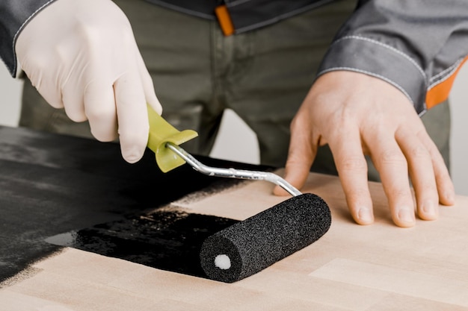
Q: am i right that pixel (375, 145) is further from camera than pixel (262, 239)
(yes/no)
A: yes
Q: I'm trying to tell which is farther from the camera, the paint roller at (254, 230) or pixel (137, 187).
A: pixel (137, 187)
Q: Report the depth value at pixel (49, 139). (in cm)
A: 105.9 centimetres
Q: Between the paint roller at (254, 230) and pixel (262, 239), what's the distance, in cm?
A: 1.0 centimetres
